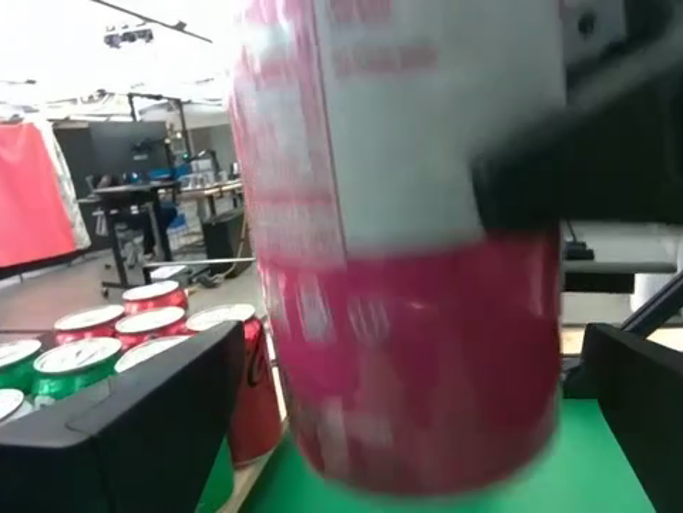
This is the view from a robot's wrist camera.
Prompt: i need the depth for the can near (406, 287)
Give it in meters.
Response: 0.074 m.

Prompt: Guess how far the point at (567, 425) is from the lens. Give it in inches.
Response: 17.4 in.

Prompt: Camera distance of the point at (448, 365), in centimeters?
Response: 7.6 cm.

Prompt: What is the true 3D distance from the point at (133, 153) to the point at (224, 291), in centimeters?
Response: 136.7 cm.

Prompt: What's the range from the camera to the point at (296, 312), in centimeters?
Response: 8.3 cm.

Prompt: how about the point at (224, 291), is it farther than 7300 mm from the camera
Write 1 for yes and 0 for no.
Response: 0

